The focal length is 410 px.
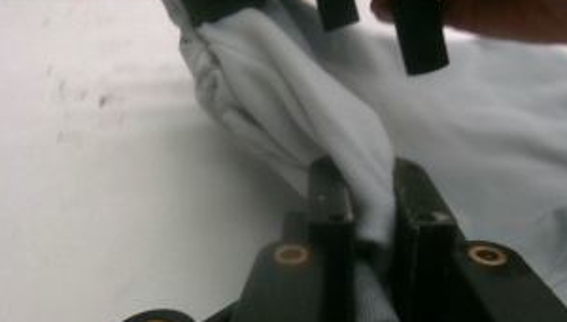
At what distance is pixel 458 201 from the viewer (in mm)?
190

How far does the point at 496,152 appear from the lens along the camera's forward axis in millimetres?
225

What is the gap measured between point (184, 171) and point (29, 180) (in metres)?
0.063

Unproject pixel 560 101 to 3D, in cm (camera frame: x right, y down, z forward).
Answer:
(19.4, -4.2, 27.2)

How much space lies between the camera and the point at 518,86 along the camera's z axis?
28.9 centimetres

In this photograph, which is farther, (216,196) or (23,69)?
(23,69)

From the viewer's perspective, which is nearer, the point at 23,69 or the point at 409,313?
the point at 409,313

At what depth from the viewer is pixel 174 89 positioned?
268mm

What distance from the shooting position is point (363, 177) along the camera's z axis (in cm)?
9.0

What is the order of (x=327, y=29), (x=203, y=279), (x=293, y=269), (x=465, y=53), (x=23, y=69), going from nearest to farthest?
1. (x=293, y=269)
2. (x=203, y=279)
3. (x=327, y=29)
4. (x=23, y=69)
5. (x=465, y=53)

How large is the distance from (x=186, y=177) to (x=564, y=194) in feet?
0.615

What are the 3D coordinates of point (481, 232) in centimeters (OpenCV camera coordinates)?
(8.7, 3.1, 17.3)

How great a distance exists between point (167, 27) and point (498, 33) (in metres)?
0.269

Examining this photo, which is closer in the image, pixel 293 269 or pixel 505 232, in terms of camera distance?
pixel 293 269

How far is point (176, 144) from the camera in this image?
0.214 m

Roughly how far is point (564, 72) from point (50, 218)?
33.6 centimetres

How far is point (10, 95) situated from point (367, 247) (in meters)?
0.239

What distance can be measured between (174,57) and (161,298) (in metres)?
0.215

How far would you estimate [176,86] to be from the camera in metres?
0.271

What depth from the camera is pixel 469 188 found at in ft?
0.652

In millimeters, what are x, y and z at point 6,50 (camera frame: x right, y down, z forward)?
(-185, -74, 297)

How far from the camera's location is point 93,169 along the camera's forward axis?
0.193 m

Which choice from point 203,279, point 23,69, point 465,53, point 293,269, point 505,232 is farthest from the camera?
point 465,53
